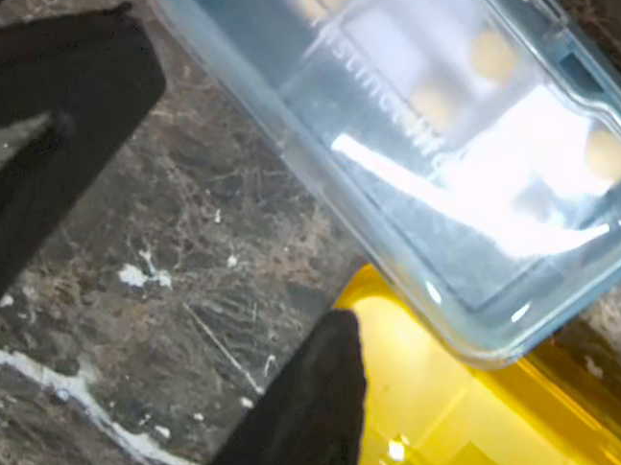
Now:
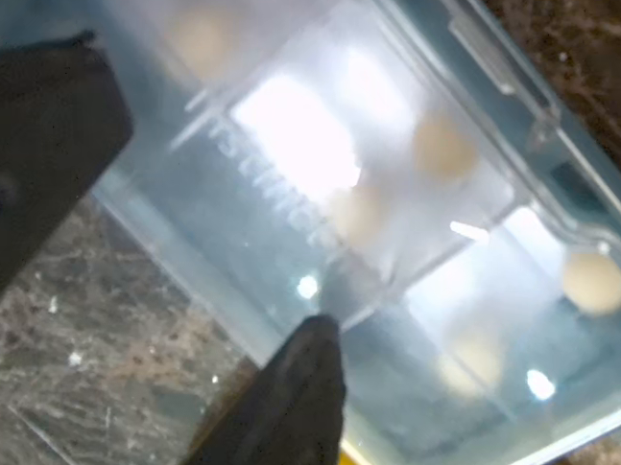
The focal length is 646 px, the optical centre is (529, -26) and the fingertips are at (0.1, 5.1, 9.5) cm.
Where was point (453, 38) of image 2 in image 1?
out of view
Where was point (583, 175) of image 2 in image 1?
[585, 63]
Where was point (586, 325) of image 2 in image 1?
[602, 190]
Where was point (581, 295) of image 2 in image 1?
[597, 169]
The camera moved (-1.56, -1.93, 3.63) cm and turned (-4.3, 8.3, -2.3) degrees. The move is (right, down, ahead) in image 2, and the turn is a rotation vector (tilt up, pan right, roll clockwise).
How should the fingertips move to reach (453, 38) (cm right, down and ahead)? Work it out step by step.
Same point in image 1: out of view, so can't triangulate
Estimated depth ≈ 8.7 cm
Right of the camera = (x − centre x) × depth / focal length = (453 − 529) × 8.7 / 646 = -1.0 cm
Down from the camera = (y − centre y) × depth / focal length = (38 − (-26)) × 8.7 / 646 = 0.9 cm
Offset = (right, down, depth) − fingertips = (-1.0, 0.9, 8.7) − (0.1, 5.1, 9.5) = (-1.1, -4.2, -0.8) cm
If I closed now, would that point be between the fingertips? no
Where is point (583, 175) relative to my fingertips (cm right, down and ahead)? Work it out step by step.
Same point in image 1: (585, 63)
Lens distortion: small
Corrected for the turn = (585, 63) rotated by (4.3, -8.3, 2.3) degrees = (489, 14)
Shift in y = 14 − 175 = -161 px
Pixels from centre = 14 − (-26) = 40 px
Depth = (focal length × move down − pixels from centre × move ahead) / shift = (646 × (-1.93) − 40 × 3.63) / (-161) = (-1246.78 − 145.2) / (-161) = -1391.98 / (-161) = 8.6 cm
Right of the camera ≈ 0.7 cm
Down from the camera ≈ 2.5 cm
Offset = (right, down, depth) − fingertips = (0.7, 2.5, 8.6) − (0.1, 5.1, 9.5) = (0.6, -2.6, -0.9) cm
If I closed now, would that point be between the fingertips? no
